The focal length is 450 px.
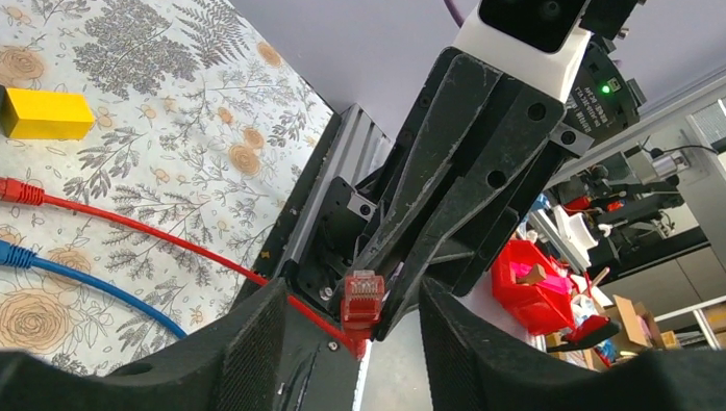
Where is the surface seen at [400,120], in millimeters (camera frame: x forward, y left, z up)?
(770, -63, 144)

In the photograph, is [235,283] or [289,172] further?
[289,172]

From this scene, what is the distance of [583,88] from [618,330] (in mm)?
682

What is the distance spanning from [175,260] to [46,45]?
0.680 feet

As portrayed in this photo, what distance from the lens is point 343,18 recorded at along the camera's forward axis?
2.234 feet

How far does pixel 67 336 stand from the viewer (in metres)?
0.274

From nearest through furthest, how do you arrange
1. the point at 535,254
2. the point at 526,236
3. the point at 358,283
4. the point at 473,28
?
the point at 358,283 → the point at 473,28 → the point at 535,254 → the point at 526,236

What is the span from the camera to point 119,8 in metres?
0.453

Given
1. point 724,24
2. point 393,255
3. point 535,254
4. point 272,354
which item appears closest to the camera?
point 272,354

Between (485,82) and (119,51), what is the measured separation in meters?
0.378

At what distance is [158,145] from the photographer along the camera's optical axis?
406mm

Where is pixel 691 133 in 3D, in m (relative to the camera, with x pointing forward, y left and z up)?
(0.833, -0.609, 0.133)

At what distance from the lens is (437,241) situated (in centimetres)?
16.7

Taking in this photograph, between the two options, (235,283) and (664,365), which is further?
(235,283)

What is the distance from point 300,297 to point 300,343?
4.8 centimetres

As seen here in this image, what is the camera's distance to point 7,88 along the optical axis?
301mm

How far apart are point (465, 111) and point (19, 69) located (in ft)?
1.136

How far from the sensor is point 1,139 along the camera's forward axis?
305 millimetres

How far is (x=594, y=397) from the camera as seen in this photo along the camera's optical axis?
0.126 feet

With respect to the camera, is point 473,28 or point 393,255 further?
point 473,28

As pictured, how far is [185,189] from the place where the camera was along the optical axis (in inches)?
15.85

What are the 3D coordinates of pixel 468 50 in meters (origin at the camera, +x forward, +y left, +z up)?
(0.210, -0.048, 0.072)

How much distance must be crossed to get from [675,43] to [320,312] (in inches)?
23.93
